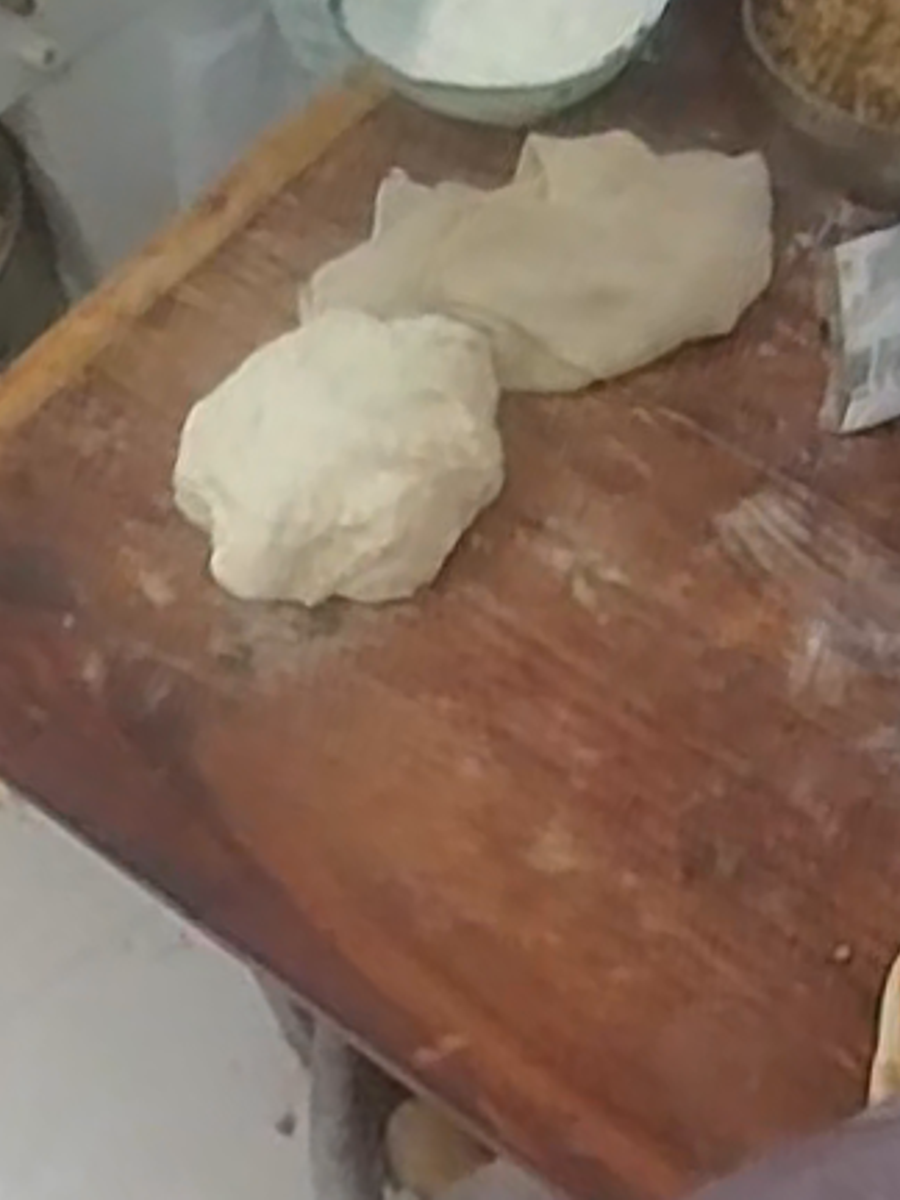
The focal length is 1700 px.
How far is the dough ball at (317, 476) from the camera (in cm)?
75.7
